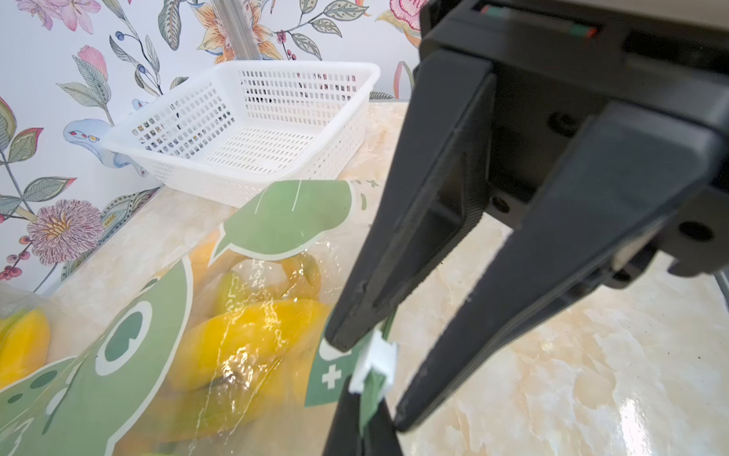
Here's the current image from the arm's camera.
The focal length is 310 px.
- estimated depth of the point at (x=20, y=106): 37 cm.
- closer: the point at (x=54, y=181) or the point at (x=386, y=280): The point at (x=386, y=280).
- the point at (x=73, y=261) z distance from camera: 45 cm.
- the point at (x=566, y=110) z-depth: 7 cm.
